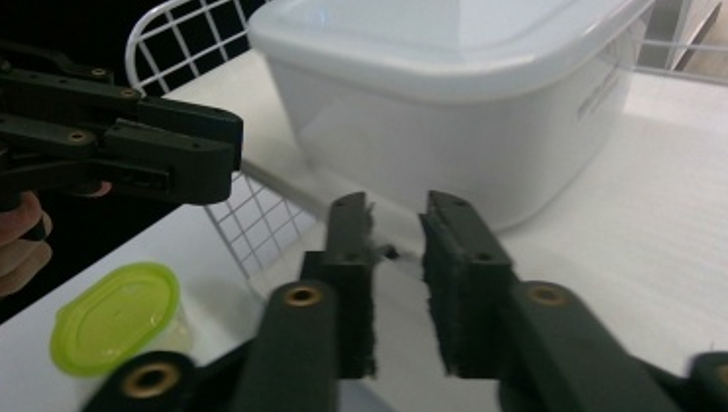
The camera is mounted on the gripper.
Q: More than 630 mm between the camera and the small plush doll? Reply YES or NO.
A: I'd need a view that shows the small plush doll, and this one doesn't.
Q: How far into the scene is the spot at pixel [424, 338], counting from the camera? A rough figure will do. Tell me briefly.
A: 324 mm or so.
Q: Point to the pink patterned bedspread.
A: I'd need a view that shows the pink patterned bedspread, and this one doesn't.
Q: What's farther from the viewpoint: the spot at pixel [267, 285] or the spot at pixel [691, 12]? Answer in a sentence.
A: That's the spot at pixel [691, 12].
